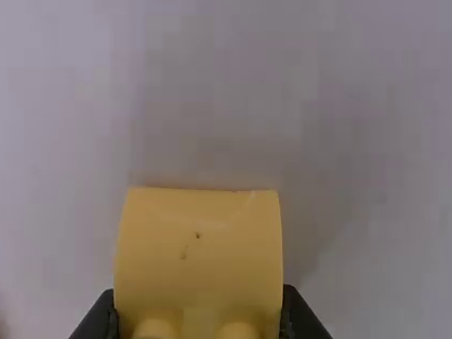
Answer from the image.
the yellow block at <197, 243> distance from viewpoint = 8.0 centimeters.
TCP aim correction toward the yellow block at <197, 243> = Left by 0.1 centimeters; up by 2.3 centimeters.
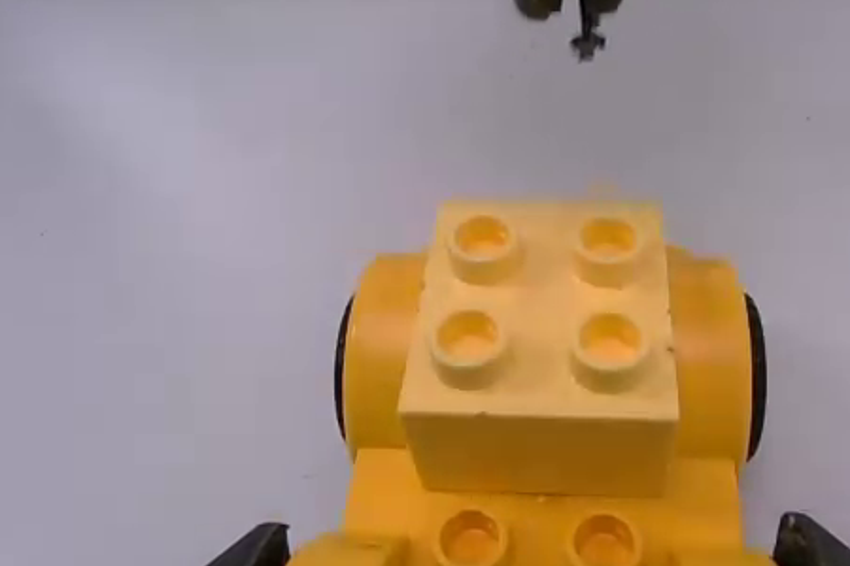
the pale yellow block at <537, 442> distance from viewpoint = 8.7 centimeters.
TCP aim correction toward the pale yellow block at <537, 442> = Right by 0.0 centimeters; up by 1.9 centimeters.
